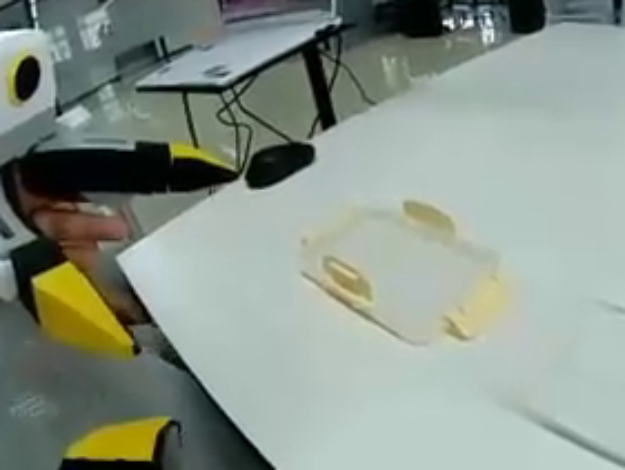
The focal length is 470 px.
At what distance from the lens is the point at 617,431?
0.208 meters

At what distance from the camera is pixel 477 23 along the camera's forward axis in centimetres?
418.3

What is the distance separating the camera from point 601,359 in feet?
0.821

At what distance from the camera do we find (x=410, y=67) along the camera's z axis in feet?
11.245

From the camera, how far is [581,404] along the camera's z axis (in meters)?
0.232

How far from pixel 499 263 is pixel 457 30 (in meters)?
4.588

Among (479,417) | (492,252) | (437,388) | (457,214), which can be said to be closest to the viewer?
(479,417)

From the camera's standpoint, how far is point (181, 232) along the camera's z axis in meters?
0.578

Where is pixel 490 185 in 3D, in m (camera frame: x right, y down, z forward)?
(0.184, -0.050, 0.459)

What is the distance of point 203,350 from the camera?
1.259ft

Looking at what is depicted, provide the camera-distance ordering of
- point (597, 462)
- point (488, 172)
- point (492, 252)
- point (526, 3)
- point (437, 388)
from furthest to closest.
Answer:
point (526, 3)
point (488, 172)
point (492, 252)
point (437, 388)
point (597, 462)

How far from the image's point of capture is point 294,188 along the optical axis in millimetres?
584

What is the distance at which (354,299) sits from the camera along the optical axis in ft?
1.197

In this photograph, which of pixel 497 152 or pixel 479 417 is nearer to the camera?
pixel 479 417

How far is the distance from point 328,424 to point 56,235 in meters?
0.207

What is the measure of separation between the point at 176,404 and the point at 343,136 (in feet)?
1.538

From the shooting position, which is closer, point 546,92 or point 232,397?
point 232,397

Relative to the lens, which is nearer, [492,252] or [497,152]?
[492,252]

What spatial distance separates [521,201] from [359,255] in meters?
0.166

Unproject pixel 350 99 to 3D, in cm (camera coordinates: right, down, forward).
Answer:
(23.7, -92.1, 310.6)

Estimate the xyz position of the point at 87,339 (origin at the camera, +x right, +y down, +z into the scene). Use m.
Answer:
(-0.099, 0.045, 0.183)

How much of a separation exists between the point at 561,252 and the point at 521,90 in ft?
1.412

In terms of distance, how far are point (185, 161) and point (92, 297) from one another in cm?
11.7
